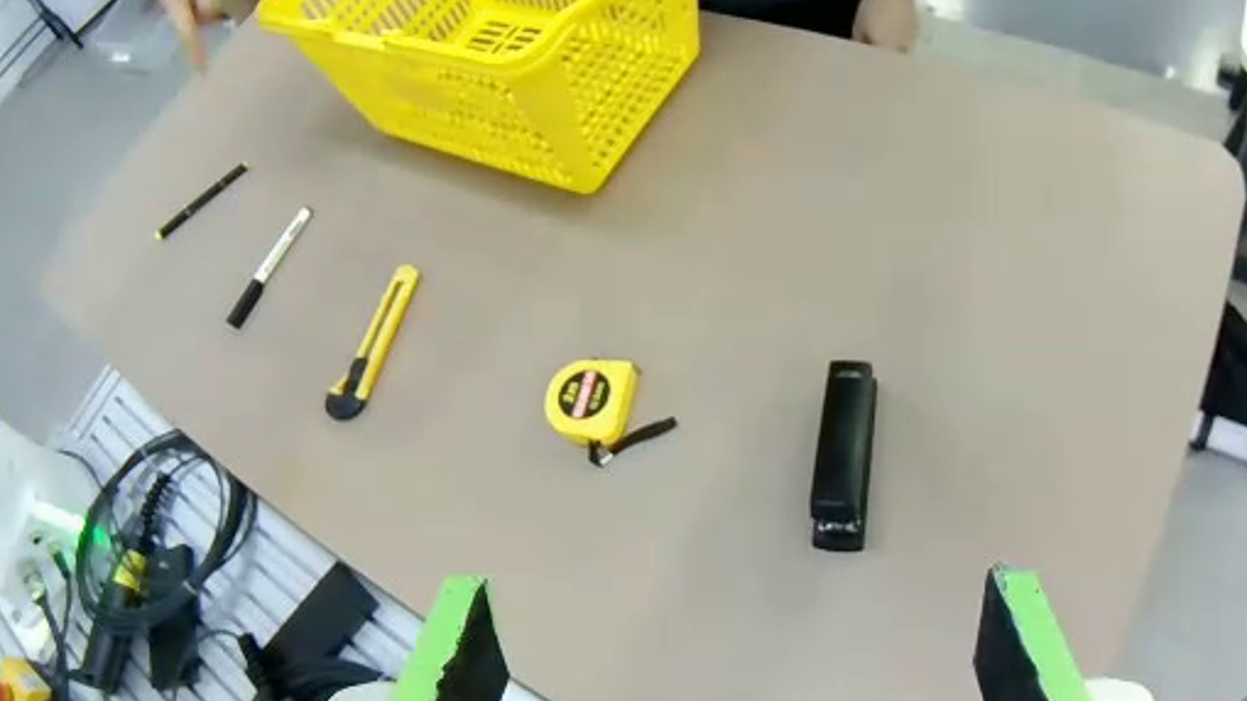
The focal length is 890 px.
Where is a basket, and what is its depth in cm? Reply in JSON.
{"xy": [523, 104], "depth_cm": 61.0}
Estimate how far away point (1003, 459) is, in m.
0.553
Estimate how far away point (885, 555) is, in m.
0.535
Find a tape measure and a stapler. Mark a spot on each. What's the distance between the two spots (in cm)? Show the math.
Tape measure: pixel (589, 403), depth ≈ 61.0 cm
Stapler: pixel (846, 452), depth ≈ 53.3 cm
Gap in the image plane ≈ 16.9 cm
Depth gap = 61.0 - 53.3 = 7.7 cm
Straight-line distance = √(gap in the image plane² + depth gap²) = √(16.9² + 7.7²) = 18.6 cm
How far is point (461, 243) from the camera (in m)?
0.736
